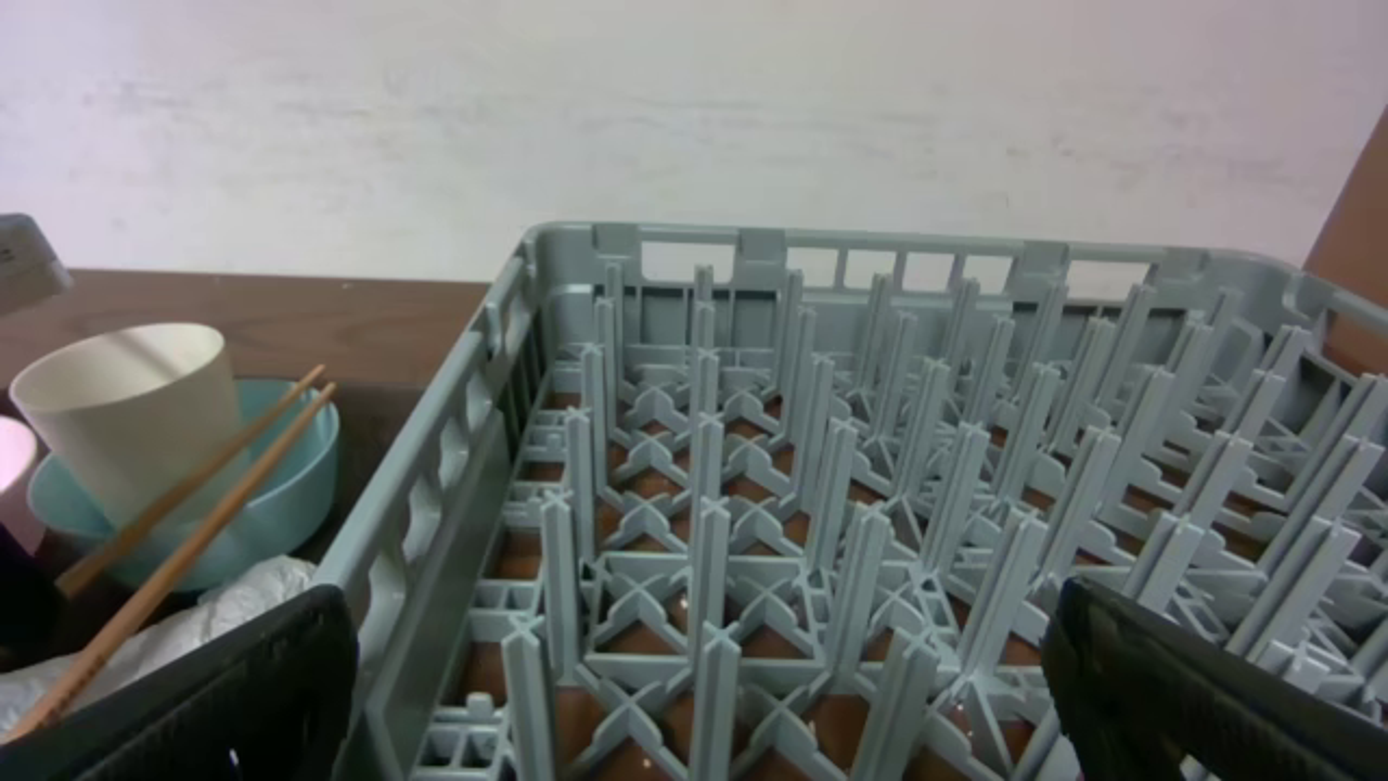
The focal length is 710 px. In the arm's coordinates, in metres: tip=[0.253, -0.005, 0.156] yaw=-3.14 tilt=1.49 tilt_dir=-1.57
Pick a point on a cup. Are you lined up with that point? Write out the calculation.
Cup: at (133, 445)
Going straight down, the gripper lands: below the image
Error right in the image ≈ -0.222 m
Error up in the image ≈ 0.162 m
Image right, in the arm's axes = (cos(yaw), sin(yaw)) = (cos(-3.14), sin(-3.14)) = (-1.000, -0.002)
Image up, in the arm's axes = (-sin(yaw), cos(yaw)) = (0.002, -1.000)
Move = error right × image right + error up × image up = -0.222 × (-1.000, -0.002) + 0.162 × (0.002, -1.000) = (0.222, -0.162) m
Goal = tip + move = (0.253, -0.005) + (0.222, -0.162) = (0.475, -0.167) m
Distance to move = √(0.222² + (-0.162)²) = 0.275 m
Lined up (within 0.02 m)? 0.275 ≥ 0.02, so no
